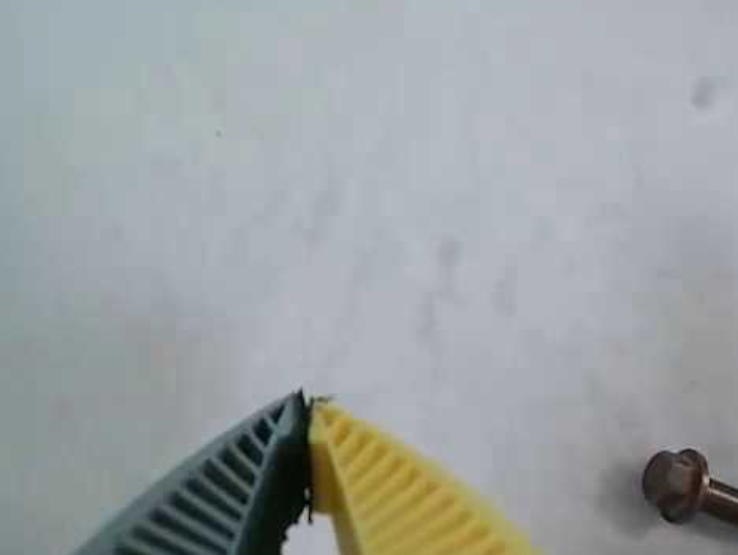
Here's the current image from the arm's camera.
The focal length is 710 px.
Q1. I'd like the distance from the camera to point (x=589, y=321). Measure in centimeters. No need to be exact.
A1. 23 centimeters

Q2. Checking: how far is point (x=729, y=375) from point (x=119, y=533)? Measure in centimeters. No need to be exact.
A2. 19 centimeters

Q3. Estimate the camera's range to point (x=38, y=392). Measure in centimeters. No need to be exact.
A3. 20 centimeters

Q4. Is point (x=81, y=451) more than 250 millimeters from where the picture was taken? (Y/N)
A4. N

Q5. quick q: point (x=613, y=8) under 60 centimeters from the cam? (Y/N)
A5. Y

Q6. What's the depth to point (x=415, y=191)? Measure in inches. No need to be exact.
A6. 9 inches

